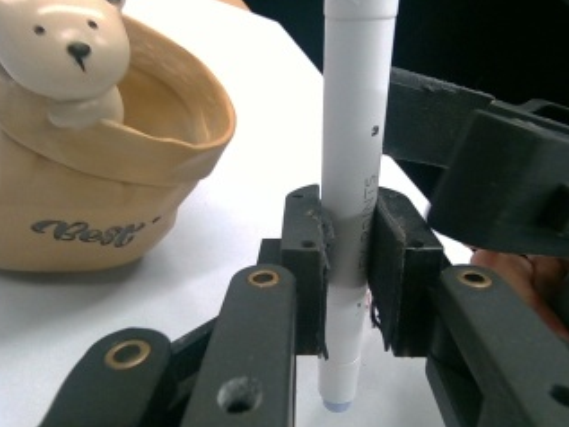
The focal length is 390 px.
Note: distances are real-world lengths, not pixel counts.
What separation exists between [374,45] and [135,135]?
2.71 inches

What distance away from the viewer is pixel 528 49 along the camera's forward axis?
0.906 metres

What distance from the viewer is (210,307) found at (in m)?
0.185

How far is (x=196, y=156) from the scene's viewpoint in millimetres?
127

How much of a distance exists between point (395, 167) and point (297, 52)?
0.201 metres

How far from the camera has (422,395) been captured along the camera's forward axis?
0.776 ft

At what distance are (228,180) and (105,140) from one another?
0.148 m

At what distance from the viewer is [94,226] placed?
0.426 feet

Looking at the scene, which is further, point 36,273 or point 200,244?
point 200,244

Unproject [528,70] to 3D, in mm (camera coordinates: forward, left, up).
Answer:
(917, -598, 349)

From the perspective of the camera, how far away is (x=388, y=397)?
219 mm

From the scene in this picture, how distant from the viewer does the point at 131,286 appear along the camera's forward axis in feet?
0.548

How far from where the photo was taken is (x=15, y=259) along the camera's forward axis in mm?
132

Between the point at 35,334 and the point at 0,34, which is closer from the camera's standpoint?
the point at 0,34

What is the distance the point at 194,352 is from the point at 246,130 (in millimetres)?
259

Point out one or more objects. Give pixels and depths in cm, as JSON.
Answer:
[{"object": "pot", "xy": [58, 178], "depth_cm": 11.3}, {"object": "pen", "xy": [354, 133], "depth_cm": 8.8}, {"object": "small cream bear", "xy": [43, 42], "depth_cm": 8.2}]

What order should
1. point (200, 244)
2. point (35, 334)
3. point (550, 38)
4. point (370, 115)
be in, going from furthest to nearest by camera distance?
point (550, 38) > point (200, 244) > point (35, 334) > point (370, 115)

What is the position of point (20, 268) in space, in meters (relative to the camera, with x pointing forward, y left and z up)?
(0.137, 0.091, -0.019)
